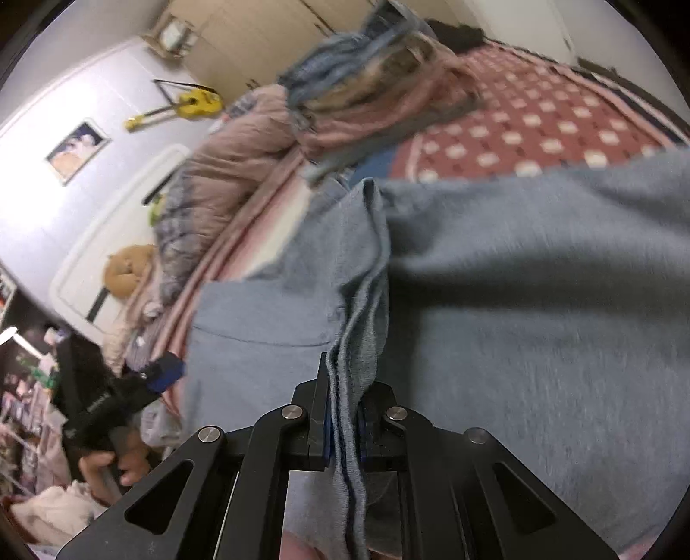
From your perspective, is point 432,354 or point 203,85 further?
point 203,85

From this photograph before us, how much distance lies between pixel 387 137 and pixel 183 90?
2.554 meters

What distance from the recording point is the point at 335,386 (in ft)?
0.292

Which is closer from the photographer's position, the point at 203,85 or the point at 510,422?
the point at 510,422

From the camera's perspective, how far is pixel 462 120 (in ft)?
0.787

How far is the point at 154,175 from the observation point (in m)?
1.389

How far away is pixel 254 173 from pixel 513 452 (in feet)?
2.975

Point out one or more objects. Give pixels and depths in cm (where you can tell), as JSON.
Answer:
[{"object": "pants", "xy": [517, 301], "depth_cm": 9.0}, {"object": "red patterned cloth", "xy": [539, 125]}]

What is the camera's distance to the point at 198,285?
1.721ft

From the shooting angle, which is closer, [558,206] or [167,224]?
[558,206]

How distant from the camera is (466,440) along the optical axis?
63mm

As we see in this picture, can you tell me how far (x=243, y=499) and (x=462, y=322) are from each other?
10.5 cm

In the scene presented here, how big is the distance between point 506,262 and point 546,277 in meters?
0.018

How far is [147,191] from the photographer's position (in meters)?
1.344

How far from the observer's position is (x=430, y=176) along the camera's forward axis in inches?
8.26

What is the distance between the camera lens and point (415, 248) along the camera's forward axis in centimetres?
12.5

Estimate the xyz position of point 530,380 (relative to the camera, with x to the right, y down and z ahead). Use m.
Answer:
(0.072, 0.032, 0.076)

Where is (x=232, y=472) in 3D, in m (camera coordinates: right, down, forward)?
(-0.032, 0.054, 0.062)
